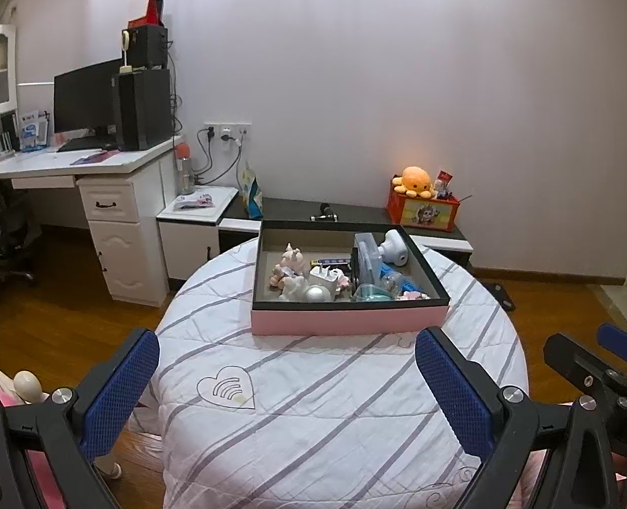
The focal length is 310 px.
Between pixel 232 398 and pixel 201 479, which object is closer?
pixel 201 479

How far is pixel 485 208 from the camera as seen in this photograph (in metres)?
1.611

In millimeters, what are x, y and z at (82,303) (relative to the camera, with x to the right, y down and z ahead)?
(-1206, 278, 1288)

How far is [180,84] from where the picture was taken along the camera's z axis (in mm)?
1296

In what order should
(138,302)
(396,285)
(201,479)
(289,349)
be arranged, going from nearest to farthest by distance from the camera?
(201,479), (289,349), (396,285), (138,302)

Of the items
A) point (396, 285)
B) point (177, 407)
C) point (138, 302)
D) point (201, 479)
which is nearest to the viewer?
point (201, 479)

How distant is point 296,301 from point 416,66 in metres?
1.375

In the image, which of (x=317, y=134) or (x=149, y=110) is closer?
(x=149, y=110)

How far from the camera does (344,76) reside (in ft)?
4.232

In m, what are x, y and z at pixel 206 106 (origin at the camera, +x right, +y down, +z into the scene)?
(-0.530, -0.743, 1.365)

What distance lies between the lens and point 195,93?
1329 millimetres

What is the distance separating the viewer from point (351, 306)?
39.7cm

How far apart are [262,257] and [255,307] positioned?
18.0 cm

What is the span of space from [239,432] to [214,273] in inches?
11.44

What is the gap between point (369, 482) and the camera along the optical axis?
24.1cm

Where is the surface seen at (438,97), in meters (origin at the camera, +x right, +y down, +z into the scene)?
(0.644, -0.767, 1.319)

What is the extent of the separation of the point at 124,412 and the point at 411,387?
348 mm

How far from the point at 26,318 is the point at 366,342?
173.0 centimetres

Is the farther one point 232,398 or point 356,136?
point 356,136

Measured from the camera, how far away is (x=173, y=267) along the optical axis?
4.650ft

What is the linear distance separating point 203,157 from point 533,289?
2274 mm

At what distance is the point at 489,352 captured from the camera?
0.395 metres

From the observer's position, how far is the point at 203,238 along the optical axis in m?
1.318
